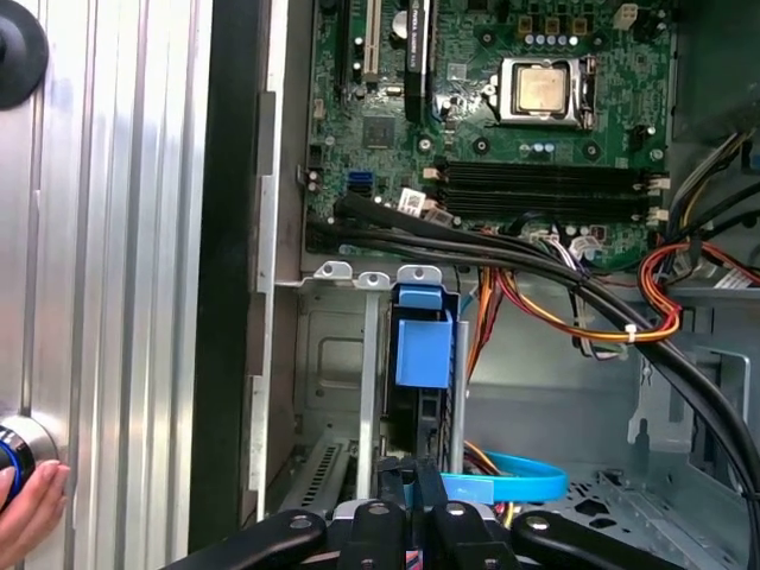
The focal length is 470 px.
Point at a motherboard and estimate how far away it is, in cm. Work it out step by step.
Pixel: (463, 113)
Edge pixels: (310, 119), (666, 134)
Size in the image = √((666 - 310)² + (134 - 119)²) = 356 px
True size ≈ 24.6 cm
Depth = focal length · true size / size in the image = 470 · 24.6 / 356 = 32.5 cm
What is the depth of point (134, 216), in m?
0.351
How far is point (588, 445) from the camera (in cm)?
33.8
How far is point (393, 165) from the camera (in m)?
0.326
